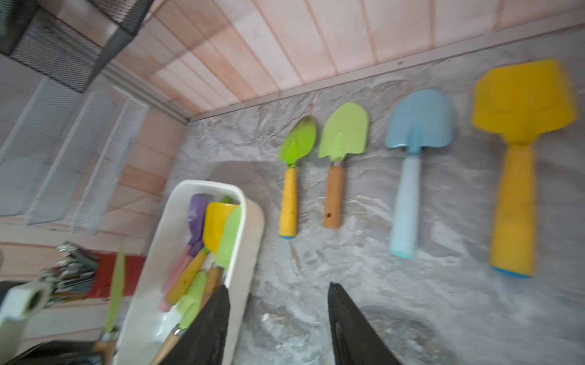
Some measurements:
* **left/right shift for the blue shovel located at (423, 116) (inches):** 6.7 right
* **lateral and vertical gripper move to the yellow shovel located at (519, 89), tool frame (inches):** 9.0 right, then 2.9 up
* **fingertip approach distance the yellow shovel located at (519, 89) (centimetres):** 15.3
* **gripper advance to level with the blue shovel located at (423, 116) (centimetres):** 19.0
